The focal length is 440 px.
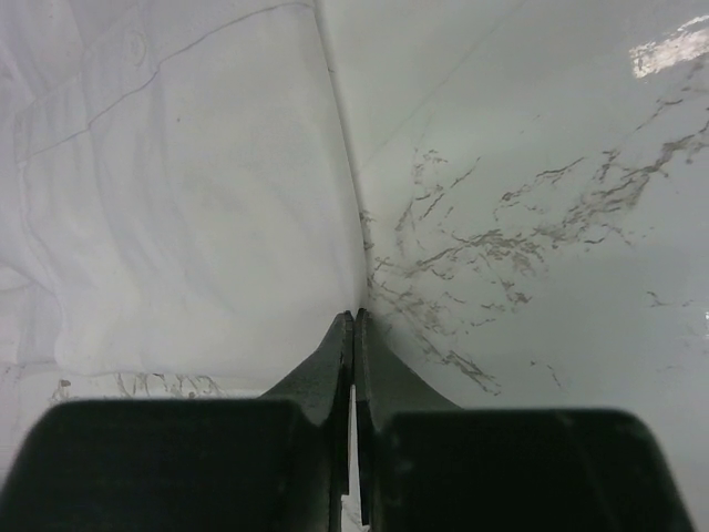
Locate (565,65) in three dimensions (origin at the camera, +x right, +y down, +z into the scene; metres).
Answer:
(0.051, -0.050, 0.106)

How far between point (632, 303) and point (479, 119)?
62mm

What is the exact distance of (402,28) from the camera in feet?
0.426

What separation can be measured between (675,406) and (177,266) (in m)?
0.190

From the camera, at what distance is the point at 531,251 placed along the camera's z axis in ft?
0.386

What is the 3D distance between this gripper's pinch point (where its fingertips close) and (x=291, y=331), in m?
0.035

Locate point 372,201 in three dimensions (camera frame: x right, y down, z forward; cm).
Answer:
(0.4, -2.2, 14.5)

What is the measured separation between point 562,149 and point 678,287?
0.140 feet

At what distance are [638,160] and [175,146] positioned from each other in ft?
0.548

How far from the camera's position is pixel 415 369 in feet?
0.474

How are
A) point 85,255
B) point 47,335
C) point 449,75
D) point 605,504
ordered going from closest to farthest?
point 605,504, point 449,75, point 85,255, point 47,335

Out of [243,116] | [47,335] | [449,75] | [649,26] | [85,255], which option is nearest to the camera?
[649,26]

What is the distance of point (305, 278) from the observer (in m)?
0.164

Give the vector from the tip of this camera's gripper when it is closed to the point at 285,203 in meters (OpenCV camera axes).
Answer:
(-0.026, -0.043, 0.012)

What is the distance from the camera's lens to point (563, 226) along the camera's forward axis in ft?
0.367

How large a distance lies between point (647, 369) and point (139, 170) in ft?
0.683

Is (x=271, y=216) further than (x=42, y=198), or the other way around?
(x=42, y=198)

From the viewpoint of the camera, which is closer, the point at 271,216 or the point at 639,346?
the point at 639,346

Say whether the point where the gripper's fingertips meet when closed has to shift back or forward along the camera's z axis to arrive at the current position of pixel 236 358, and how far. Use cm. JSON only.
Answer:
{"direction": "forward", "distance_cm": 4.3}

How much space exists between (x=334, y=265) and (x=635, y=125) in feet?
0.320

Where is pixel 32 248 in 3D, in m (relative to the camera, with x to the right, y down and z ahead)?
(-0.196, -0.011, 0.256)

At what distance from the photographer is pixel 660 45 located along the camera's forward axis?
95 millimetres

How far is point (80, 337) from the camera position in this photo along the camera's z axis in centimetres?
24.9

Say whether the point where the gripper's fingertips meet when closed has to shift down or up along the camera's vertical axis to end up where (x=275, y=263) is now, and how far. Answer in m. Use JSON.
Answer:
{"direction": "up", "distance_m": 0.020}

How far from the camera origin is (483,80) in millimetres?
118

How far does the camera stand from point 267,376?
18.5cm
